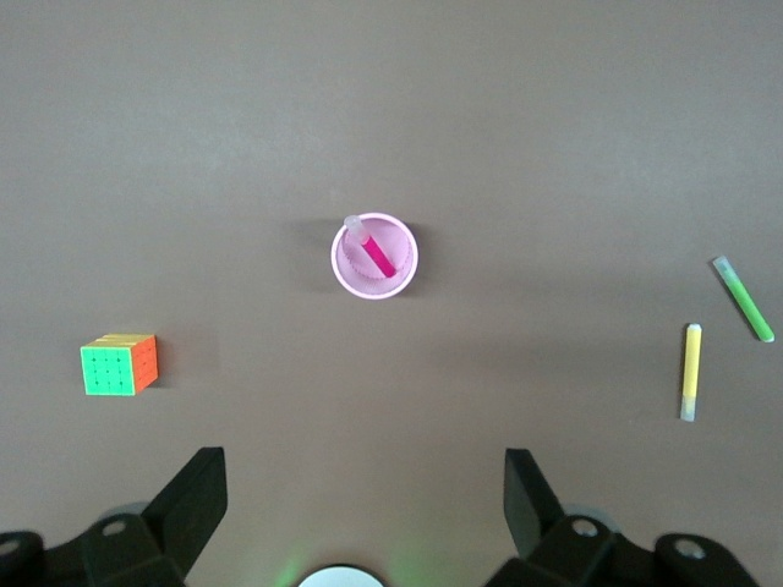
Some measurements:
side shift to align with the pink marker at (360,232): Left: 26 mm.
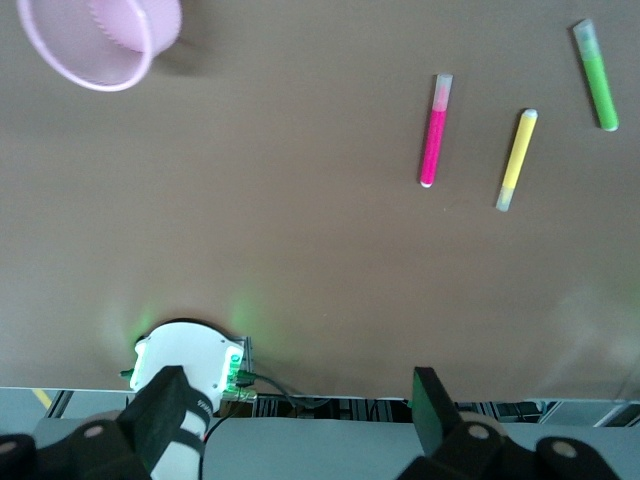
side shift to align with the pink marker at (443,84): Right: 136 mm.
